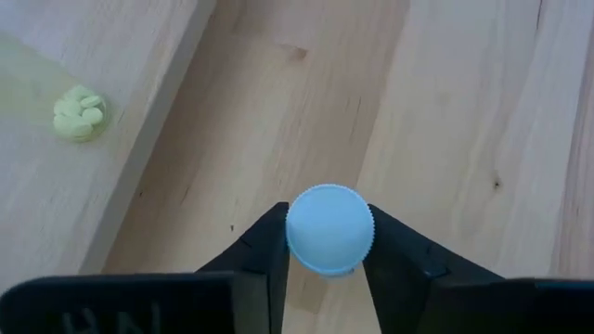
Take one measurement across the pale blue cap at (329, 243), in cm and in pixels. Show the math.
Real size ≈ 2.6 cm
Endpoints: (329, 185), (329, 276)
Apparent size = 276 - 185 = 91 px
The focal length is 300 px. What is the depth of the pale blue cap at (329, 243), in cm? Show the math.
Depth = focal length * real size / apparent size = 300 * 2.6 / 91 = 8.6 cm
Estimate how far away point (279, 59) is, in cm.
17.0
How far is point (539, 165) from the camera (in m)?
0.146
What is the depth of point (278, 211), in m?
0.097
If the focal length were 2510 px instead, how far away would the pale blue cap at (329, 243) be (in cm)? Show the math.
Depth = focal length * real size / apparent size = 2510 * 2.6 / 91 = 71.7 cm
